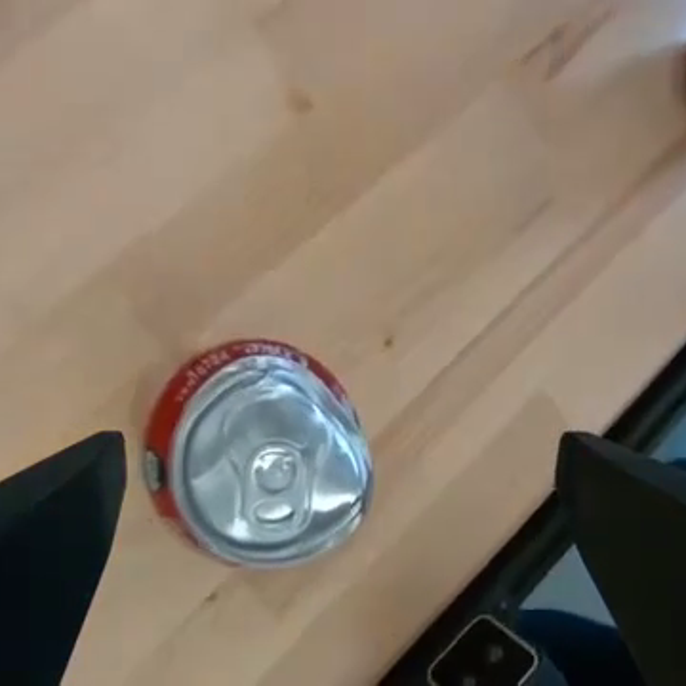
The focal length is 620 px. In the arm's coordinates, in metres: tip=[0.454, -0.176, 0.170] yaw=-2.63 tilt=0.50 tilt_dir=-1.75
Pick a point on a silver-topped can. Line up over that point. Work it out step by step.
Silver-topped can: at (256, 458)
Going straight down, the gripper lands at: (254, 429)
Error right in the picture ≈ 0.001 m
Error up in the picture ≈ -0.007 m
Picture right, in the arm's axes = (cos(yaw), sin(yaw)) = (cos(-2.63), sin(-2.63)) = (-0.872, -0.490)
Picture up, in the arm's axes = (-sin(yaw), cos(yaw)) = (0.490, -0.872)
Move = error right · picture right + error up · picture up = 0.001 · (-0.872, -0.490) + (-0.007) · (0.490, -0.872) = (-0.004, 0.006) m
Target = tip + move = (0.454, -0.176) + (-0.004, 0.006) = (0.450, -0.170) m
Distance to move = √((-0.004)² + 0.006²) = 0.007 m
Lined up before the move (within 0.02 m)? 0.007 < 0.02, so yes
